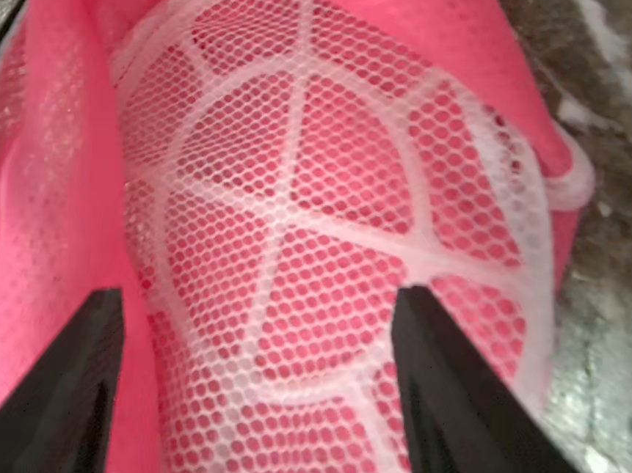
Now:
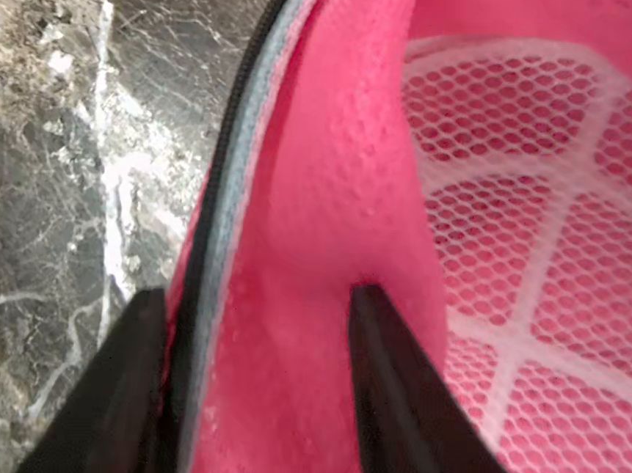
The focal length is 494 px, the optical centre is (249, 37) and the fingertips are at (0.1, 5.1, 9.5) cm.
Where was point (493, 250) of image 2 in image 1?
[264, 137]
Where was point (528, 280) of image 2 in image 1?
[286, 155]
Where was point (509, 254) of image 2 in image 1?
[274, 137]
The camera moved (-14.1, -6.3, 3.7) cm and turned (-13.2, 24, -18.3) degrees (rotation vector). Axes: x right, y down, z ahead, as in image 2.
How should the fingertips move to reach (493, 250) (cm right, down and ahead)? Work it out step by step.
Same point in image 1: (264, 137)
Lens distortion: small
Without the rotation = (264, 137) rotated by (13.2, -24, 18.3) degrees = (35, -10)
Parallax in x = 35 - 493 = -458 px
Pixels from centre = 35 - 249 = -214 px
Depth = (focal length * move right - pixels from centre * move ahead) / parallax = (494 * (-14.1) - (-214) * 3.7) / (-458) = (-6965.4 - (-791.8)) / (-458) = -6173.6 / (-458) = 13.5 cm
Right of the camera ~ 6.7 cm
Down from the camera ~ 5.4 cm
From the fingertips = (right, down, depth) - fingertips = (6.7, 5.4, 13.5) - (0.1, 5.1, 9.5) = (6.6, 0.3, 4.0) cm
Between the fingers? no
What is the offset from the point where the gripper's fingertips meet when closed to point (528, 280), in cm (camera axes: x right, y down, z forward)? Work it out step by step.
Same point in image 1: (286, 155)
Lens distortion: small
Without the rotation = (286, 155) rotated by (13.2, -24, 18.3) degrees = (54, 15)
Parallax in x = 54 - 528 = -474 px
Pixels from centre = 54 - 249 = -195 px
Depth = (focal length * move right - pixels from centre * move ahead) / parallax = (494 * (-14.1) - (-195) * 3.7) / (-474) = (-6965.4 - (-721.5)) / (-474) = -6243.9 / (-474) = 13.2 cm
Right of the camera ~ 7.5 cm
Down from the camera ~ 6.1 cm
From the fingertips = (right, down, depth) - fingertips = (7.5, 6.1, 13.2) - (0.1, 5.1, 9.5) = (7.4, 1.0, 3.7) cm
Between the fingers? no
